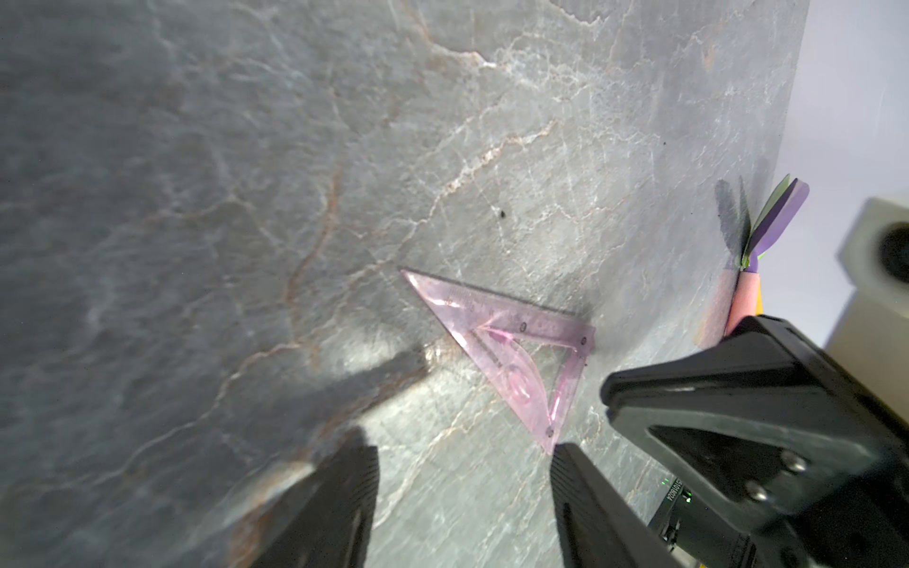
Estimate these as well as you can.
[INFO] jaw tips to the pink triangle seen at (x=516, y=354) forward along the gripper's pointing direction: 0.05 metres.
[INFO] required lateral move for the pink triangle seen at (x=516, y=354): Right.
